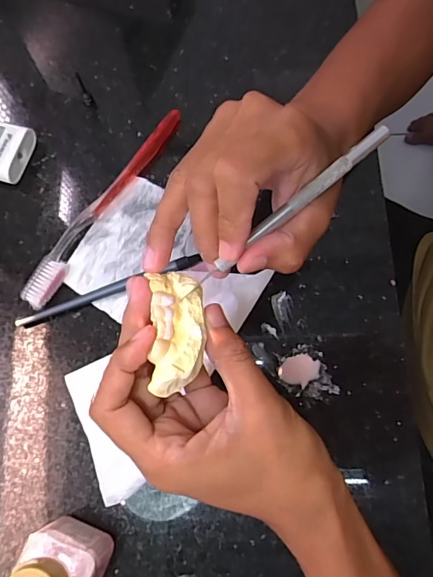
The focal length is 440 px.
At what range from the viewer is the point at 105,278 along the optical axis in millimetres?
326

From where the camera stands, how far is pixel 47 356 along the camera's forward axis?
31.4 cm

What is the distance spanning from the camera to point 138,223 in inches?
13.40

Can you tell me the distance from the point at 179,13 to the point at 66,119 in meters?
0.145

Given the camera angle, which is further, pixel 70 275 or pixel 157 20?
pixel 157 20

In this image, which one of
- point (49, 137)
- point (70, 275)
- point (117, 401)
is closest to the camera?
point (117, 401)

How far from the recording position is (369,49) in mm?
308

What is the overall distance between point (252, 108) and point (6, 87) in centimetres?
26.8

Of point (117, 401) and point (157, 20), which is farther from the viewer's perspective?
point (157, 20)

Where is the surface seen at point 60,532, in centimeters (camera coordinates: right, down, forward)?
(-8.9, 13.9, 25.0)

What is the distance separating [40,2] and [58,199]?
0.202m

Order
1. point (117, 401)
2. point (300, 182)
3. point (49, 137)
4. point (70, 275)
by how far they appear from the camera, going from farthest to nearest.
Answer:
point (49, 137) → point (70, 275) → point (300, 182) → point (117, 401)

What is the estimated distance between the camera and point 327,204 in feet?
0.763

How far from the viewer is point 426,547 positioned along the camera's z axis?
27.3 centimetres

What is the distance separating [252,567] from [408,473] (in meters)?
0.117

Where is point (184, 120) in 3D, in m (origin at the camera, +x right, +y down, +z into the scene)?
(-0.027, -0.140, 0.365)

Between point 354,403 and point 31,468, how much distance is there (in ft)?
0.729

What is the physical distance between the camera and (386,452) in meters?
0.289

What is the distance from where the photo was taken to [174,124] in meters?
0.356

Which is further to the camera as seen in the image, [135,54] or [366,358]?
[135,54]

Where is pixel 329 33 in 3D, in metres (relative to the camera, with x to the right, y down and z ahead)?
(0.100, -0.225, 0.385)

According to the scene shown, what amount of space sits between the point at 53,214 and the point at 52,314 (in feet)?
0.266

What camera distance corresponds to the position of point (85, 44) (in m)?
0.387
